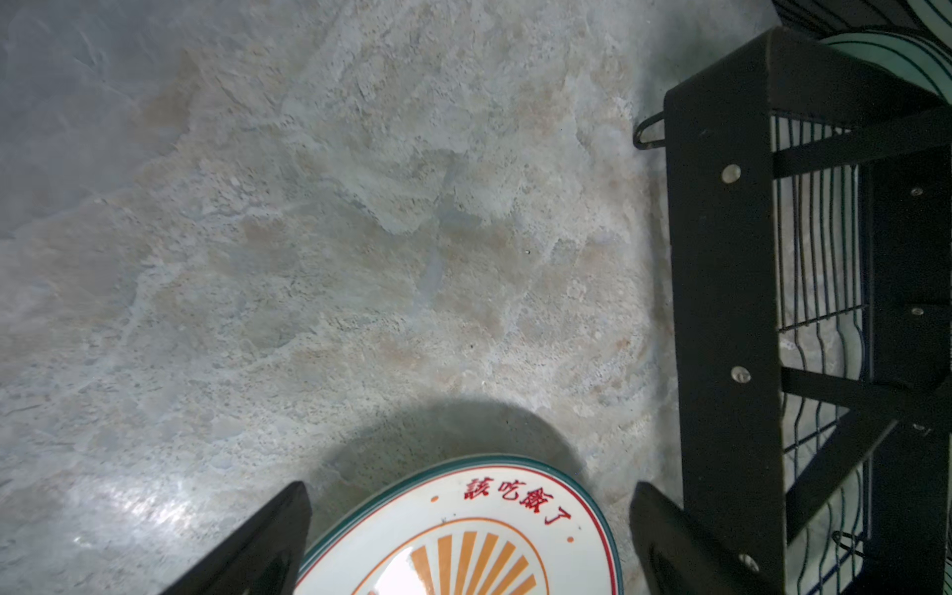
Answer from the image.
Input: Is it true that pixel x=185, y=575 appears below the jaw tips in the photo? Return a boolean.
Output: True.
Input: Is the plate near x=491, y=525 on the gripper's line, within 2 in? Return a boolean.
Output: False
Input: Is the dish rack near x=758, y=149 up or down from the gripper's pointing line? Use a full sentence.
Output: In the end effector's frame, the vertical direction toward the dish rack near x=758, y=149 is up.
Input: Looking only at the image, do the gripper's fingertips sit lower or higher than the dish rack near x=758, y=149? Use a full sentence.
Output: In the image, the gripper's fingertips appear lower than the dish rack near x=758, y=149.
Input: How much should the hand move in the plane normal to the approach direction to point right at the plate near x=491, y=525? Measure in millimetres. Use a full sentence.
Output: The alignment correction needed for the plate near x=491, y=525 in the gripper's own frame is 12 mm to the right and 83 mm down.
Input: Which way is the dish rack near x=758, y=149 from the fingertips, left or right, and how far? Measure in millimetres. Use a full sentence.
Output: Taken left-right from the claw, the dish rack near x=758, y=149 is located 136 mm to the right.
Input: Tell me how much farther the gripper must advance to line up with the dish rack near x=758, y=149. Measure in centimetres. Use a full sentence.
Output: In the pointing direction, the distance still to close between the jaws and the dish rack near x=758, y=149 is 10.6 cm.
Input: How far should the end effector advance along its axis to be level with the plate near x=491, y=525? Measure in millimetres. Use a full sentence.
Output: The axial distance from the jaws to the plate near x=491, y=525 is 44 mm.
